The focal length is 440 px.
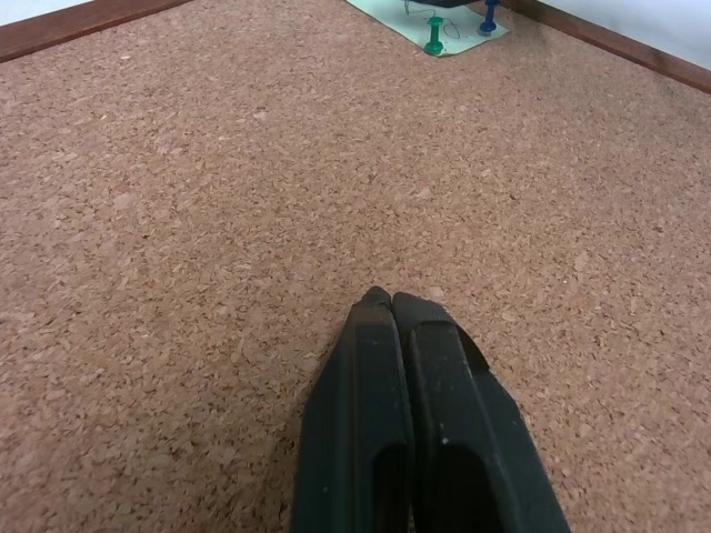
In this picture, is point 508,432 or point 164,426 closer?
point 508,432

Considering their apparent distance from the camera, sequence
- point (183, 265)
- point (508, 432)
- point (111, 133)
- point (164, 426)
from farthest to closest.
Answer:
point (111, 133) > point (183, 265) > point (164, 426) > point (508, 432)

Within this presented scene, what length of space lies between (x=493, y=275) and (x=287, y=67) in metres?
0.112

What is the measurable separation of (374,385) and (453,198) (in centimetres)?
8.5

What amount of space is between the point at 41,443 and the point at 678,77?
0.893 ft

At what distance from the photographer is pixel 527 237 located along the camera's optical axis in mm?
129

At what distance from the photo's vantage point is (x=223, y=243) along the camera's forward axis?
0.374ft

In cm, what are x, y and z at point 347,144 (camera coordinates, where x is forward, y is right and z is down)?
(14.3, -0.3, -4.1)

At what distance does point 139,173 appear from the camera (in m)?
0.125

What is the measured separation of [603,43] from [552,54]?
3.4cm

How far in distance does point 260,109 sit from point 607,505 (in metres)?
0.146

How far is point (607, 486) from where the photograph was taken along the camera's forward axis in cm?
9.0

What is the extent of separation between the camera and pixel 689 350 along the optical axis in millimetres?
113

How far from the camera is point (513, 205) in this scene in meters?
0.137

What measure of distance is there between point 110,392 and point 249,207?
5.8 centimetres

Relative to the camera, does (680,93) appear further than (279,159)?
Yes

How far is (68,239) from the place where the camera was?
4.29 inches

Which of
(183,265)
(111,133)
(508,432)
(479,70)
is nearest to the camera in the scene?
(508,432)

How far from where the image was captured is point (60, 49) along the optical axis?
15.6 centimetres

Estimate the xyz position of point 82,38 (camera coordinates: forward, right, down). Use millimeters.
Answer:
(162, -102, -87)

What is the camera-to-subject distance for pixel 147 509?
0.078m

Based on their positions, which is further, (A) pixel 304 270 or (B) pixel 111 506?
(A) pixel 304 270

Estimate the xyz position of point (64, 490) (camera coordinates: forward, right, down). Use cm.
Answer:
(7.8, -5.2, 3.9)
